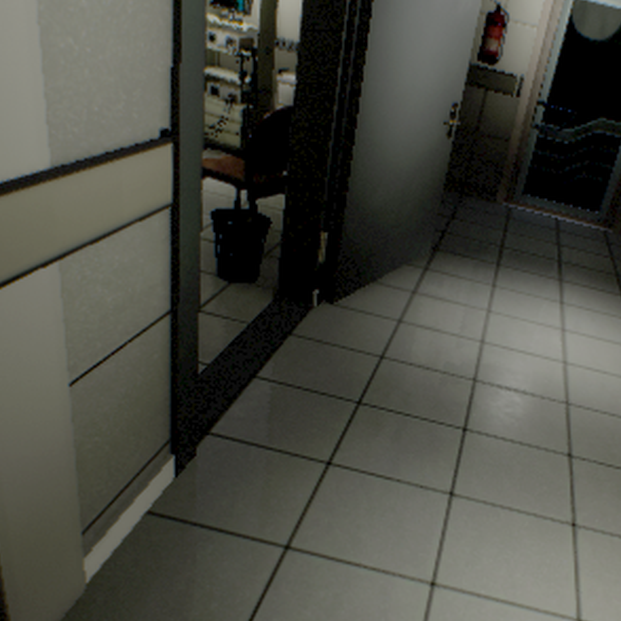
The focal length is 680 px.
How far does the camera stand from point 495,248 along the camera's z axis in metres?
5.56

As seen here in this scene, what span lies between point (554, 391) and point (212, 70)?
4.73 m

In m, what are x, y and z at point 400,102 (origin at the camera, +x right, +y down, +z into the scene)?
(0.54, -1.13, 3.94)

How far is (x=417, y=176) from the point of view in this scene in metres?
4.47

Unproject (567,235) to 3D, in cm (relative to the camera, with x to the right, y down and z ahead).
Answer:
(247, -71, 627)

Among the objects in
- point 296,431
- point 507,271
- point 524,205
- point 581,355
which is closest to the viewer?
point 296,431

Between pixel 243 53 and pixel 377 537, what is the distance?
198 inches

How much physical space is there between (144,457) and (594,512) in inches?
67.4

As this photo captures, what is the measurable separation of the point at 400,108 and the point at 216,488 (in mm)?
2459

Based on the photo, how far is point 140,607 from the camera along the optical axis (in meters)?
1.97

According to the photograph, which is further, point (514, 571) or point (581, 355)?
point (581, 355)

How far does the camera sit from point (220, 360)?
327 cm

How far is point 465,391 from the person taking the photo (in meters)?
3.30

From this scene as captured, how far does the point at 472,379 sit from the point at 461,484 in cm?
93

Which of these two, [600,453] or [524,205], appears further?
[524,205]

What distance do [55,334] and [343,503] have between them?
1.22 m

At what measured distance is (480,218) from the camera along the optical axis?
20.7 ft

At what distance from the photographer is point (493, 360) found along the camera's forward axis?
3665mm

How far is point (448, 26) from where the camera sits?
4169 mm

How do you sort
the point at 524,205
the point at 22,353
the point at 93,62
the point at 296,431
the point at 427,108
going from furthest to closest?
the point at 524,205 → the point at 427,108 → the point at 296,431 → the point at 93,62 → the point at 22,353

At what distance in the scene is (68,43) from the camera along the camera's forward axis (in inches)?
62.0

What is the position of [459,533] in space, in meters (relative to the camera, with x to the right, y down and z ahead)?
(0.55, 0.82, 2.33)

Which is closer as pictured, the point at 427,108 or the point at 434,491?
the point at 434,491
